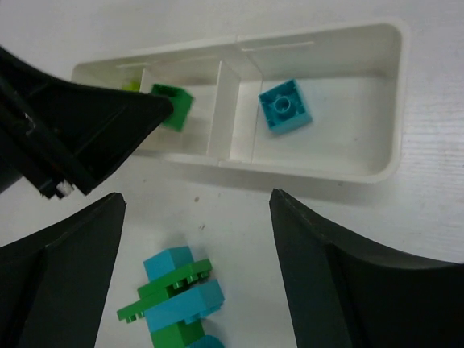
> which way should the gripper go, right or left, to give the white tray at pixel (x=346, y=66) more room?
Left.
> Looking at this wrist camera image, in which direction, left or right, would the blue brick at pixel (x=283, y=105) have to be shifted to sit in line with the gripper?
Left.
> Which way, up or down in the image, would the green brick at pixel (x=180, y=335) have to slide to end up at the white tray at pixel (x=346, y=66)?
Up.
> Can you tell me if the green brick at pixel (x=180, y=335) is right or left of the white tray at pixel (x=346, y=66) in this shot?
Left.
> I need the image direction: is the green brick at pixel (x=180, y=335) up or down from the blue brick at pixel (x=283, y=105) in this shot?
Down.
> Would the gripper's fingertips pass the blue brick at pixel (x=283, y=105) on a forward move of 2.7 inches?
No.
